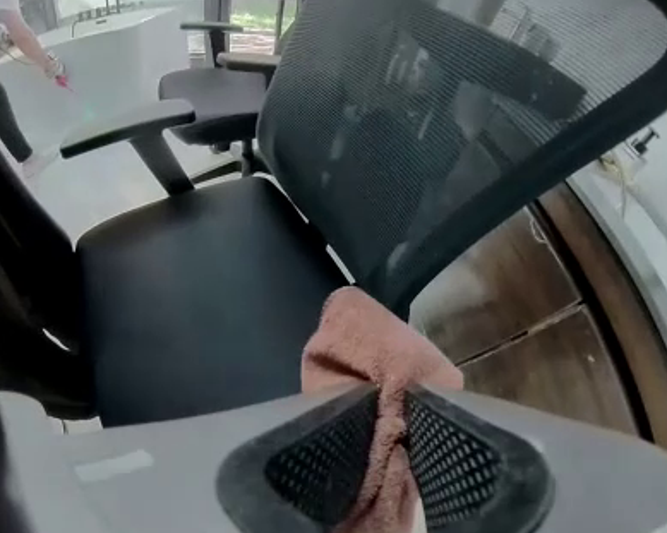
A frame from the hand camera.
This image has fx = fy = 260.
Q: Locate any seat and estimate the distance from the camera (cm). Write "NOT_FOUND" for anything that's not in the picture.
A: x=201, y=304, 41.5 centimetres
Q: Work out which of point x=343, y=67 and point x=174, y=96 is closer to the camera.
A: point x=343, y=67
